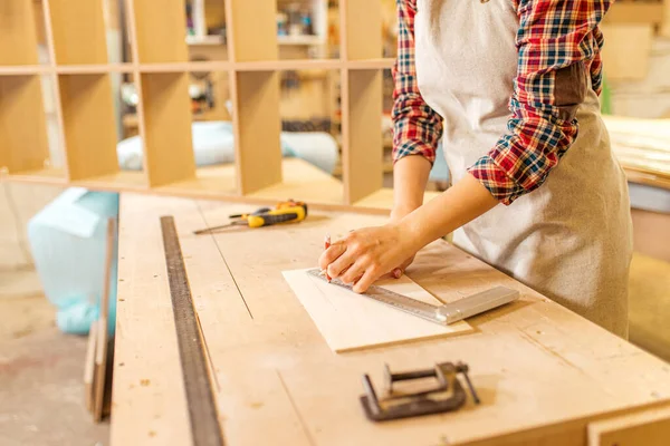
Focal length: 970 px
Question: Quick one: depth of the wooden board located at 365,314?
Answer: 1286 millimeters

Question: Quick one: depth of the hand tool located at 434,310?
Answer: 1274 millimeters

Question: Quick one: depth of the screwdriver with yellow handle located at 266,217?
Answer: 1734 millimeters

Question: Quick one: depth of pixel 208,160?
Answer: 2430 millimeters

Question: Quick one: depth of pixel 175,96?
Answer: 2067 millimeters

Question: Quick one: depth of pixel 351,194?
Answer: 1861 millimeters

